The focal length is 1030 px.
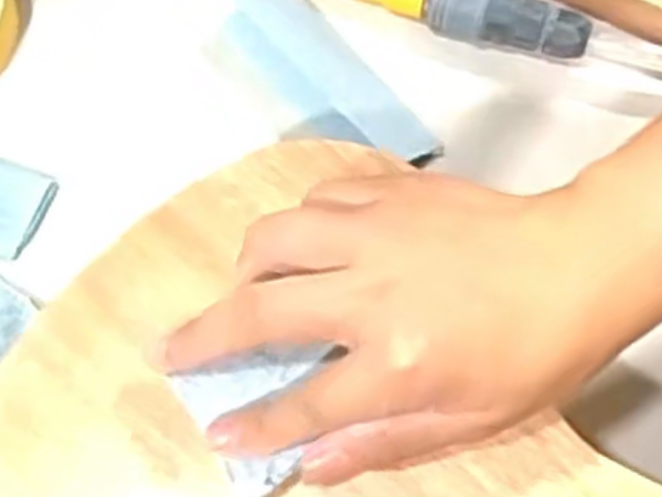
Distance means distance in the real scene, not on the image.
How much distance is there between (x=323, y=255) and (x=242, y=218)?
0.074 meters

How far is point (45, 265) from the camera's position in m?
0.443

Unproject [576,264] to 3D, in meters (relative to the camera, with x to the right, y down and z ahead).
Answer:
(0.071, 0.005, 0.300)

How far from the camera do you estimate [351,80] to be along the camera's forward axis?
1.546ft

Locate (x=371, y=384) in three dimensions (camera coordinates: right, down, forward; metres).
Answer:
(0.012, 0.039, 0.298)

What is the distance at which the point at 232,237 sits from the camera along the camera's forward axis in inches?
14.85

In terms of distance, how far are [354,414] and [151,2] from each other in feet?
0.895

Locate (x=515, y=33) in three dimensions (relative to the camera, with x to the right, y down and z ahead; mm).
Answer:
(85, -99, 478)

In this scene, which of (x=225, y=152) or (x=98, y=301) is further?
(x=225, y=152)

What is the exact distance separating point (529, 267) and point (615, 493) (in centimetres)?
9.3

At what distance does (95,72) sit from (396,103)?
0.144 metres

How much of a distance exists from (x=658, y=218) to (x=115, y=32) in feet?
0.963

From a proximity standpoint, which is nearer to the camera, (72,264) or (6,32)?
(72,264)

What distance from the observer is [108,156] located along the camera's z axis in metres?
0.469

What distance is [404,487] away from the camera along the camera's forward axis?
0.336 metres

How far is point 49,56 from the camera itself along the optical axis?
49.3 cm

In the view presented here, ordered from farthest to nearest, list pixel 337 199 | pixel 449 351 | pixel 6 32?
pixel 6 32 > pixel 337 199 > pixel 449 351

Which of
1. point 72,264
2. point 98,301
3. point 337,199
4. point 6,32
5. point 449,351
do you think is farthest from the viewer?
point 6,32

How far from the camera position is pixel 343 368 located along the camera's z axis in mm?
307

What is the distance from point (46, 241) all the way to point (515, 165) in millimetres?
214

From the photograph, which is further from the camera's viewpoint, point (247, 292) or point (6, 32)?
point (6, 32)

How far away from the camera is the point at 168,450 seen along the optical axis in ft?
1.125

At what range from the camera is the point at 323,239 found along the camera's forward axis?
1.034ft
